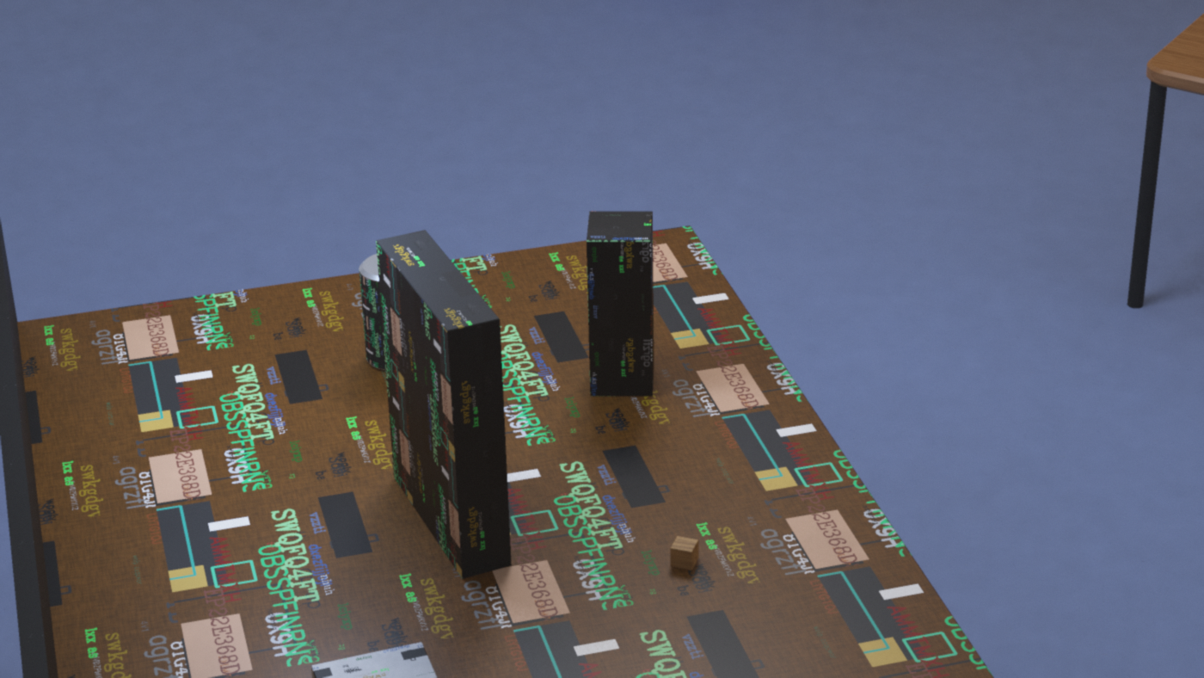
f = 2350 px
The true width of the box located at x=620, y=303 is 7 cm.
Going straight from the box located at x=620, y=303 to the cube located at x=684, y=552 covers 35 cm.
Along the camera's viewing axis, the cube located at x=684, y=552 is 229 cm out.
